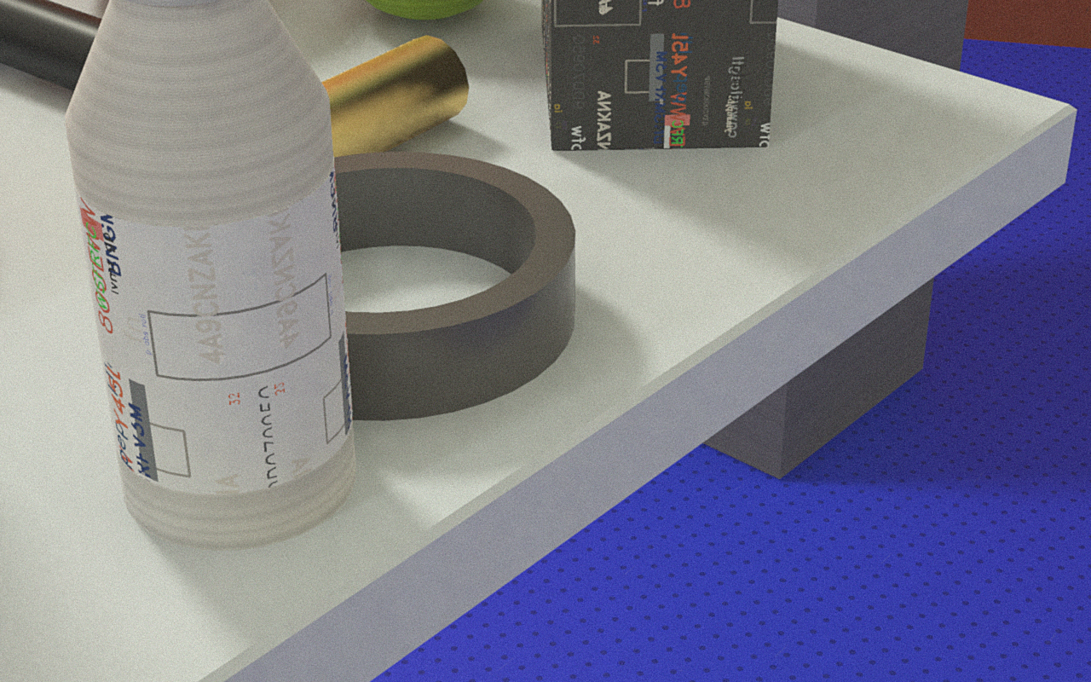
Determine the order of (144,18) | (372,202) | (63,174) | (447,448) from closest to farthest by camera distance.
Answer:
(144,18) < (447,448) < (372,202) < (63,174)

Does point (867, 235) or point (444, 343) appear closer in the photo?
point (444, 343)

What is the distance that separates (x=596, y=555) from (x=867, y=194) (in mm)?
1299

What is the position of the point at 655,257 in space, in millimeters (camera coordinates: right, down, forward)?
(30, -23, 498)

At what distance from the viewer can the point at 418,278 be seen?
0.489 meters

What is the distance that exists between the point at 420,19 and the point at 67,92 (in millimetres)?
124

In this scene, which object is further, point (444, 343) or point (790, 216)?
point (790, 216)

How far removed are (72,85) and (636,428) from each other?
9.48 inches

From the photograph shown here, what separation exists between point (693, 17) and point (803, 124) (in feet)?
0.195

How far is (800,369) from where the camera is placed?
0.499 m

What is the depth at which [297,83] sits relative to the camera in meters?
0.354

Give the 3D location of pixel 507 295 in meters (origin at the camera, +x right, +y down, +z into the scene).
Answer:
(-0.009, -0.011, 0.433)

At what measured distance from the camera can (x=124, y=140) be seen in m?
0.343

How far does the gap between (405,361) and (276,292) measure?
66 millimetres

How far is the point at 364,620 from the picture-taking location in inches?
15.20

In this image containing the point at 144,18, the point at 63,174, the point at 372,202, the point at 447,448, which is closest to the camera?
the point at 144,18

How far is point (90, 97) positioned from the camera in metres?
0.348

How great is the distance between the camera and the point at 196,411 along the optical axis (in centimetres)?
37.1

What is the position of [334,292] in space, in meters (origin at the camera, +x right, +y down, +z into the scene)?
(-0.044, -0.010, 0.379)

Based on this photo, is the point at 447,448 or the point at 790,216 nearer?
the point at 447,448

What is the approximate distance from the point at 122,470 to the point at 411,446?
0.218 ft

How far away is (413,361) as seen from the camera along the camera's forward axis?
1.389ft

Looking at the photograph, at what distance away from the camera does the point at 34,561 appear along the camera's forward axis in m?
0.387
